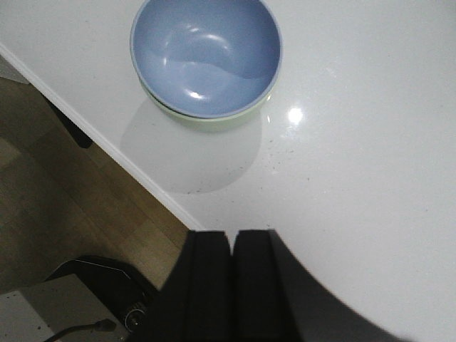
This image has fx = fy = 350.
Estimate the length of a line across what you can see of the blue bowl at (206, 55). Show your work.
True size ~ 13.2 cm
Edge pixels: (132, 59), (280, 59)
Size in the image = 280 - 132 = 148 px
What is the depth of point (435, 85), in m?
0.389
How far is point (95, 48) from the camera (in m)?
0.405
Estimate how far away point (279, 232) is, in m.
0.321
